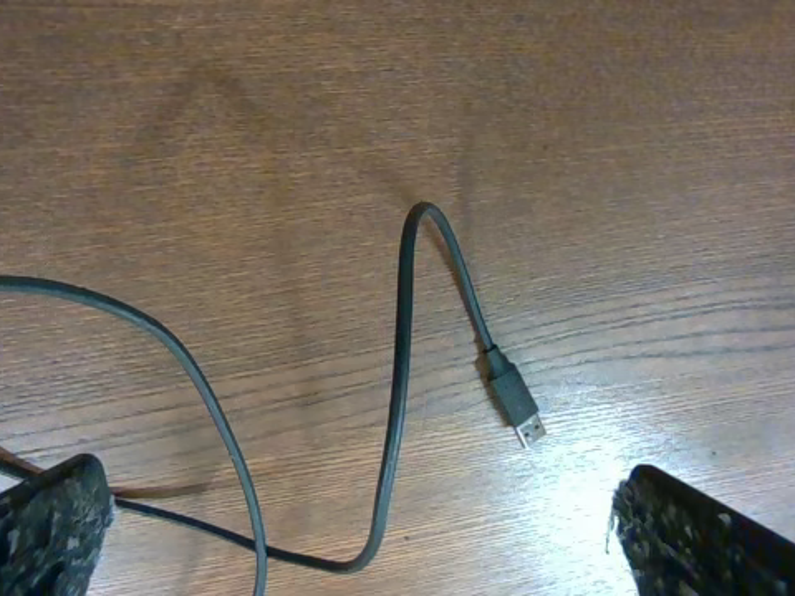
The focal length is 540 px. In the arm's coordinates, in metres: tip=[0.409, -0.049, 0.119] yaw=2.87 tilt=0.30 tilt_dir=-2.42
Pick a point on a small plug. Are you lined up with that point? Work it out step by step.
Small plug: at (512, 394)
Spot straight below the gripper: (321, 318)
Gap right in the picture ≈ 0.084 m
Gap up in the picture ≈ -0.037 m
Picture right, in the arm's axes = (cos(yaw), sin(yaw)) = (cos(2.87), sin(2.87)) = (-0.963, 0.268)
Picture up, in the arm's axes = (-sin(yaw), cos(yaw)) = (-0.268, -0.963)
Move = gap right × picture right + gap up × picture up = 0.084 × (-0.963, 0.268) + (-0.037) × (-0.268, -0.963) = (-0.071, 0.058) m
Target = tip + move = (0.409, -0.049) + (-0.071, 0.058) = (0.338, 0.009) m
Length of the move = √((-0.071)² + 0.058²) = 0.092 m
Lined up (within 0.02 m)? 0.092 ≥ 0.02, so no
